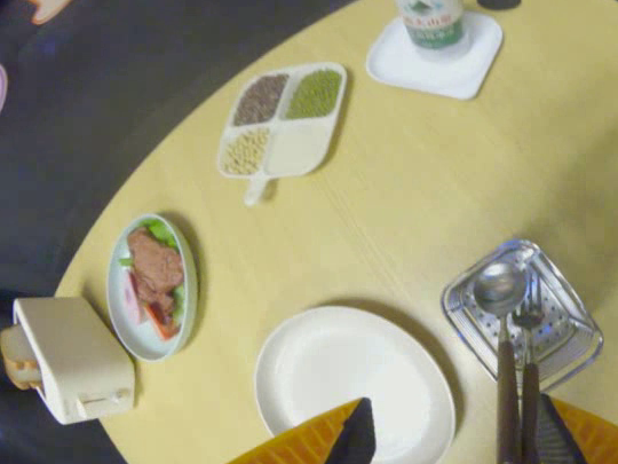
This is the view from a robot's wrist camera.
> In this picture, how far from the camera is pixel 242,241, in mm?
435
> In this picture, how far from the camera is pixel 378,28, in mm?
433
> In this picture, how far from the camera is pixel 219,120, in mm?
516
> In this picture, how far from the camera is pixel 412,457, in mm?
279
